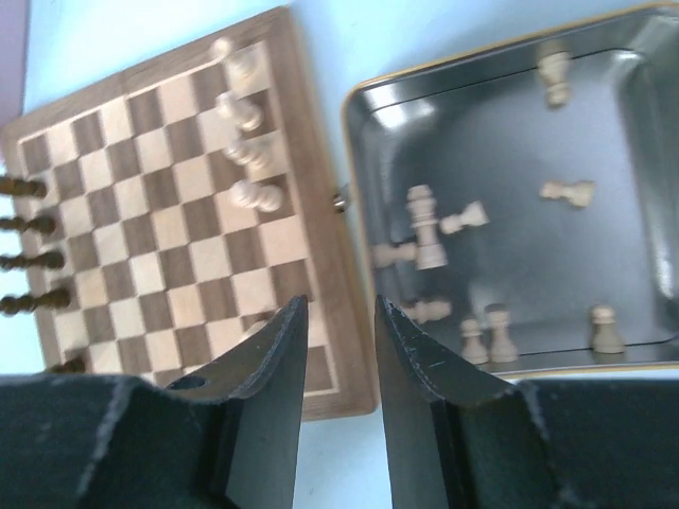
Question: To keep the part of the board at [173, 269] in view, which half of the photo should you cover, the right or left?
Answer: Right.

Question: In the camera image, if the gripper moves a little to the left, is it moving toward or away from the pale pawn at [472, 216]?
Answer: Away from.

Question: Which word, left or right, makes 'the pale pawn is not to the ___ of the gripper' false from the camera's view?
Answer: Right.

